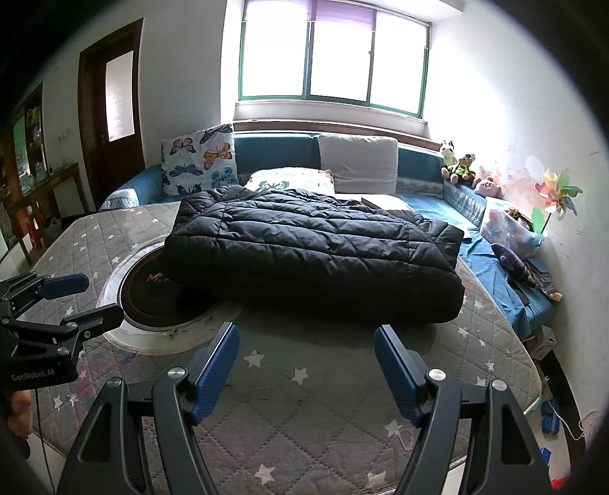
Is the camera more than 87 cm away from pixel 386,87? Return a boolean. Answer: True
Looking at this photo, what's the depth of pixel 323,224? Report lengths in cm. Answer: Roughly 31.6 cm.
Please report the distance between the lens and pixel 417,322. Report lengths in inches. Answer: Roughly 11.1 in from the viewpoint.
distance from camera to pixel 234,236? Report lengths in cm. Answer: Approximately 28.7 cm.
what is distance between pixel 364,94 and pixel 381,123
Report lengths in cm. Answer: About 42.4 cm apart.
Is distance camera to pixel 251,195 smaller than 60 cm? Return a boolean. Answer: True
